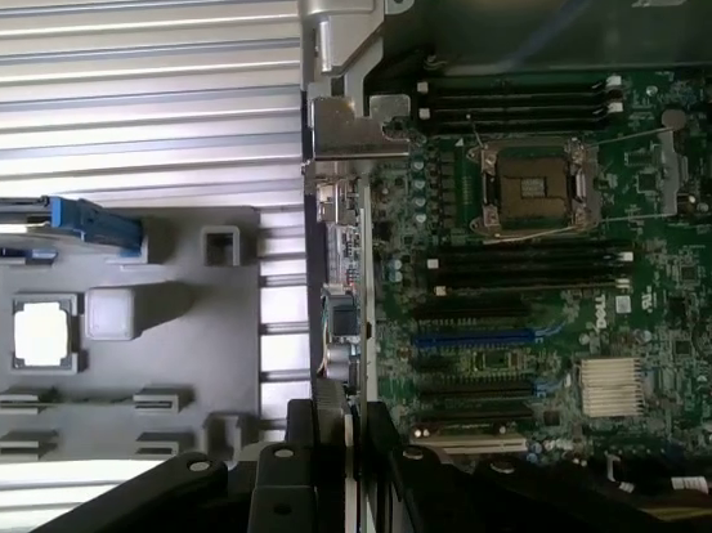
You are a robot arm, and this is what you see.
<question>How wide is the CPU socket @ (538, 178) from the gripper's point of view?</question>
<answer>8.4 cm</answer>
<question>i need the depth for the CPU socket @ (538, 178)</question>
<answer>39.7 cm</answer>
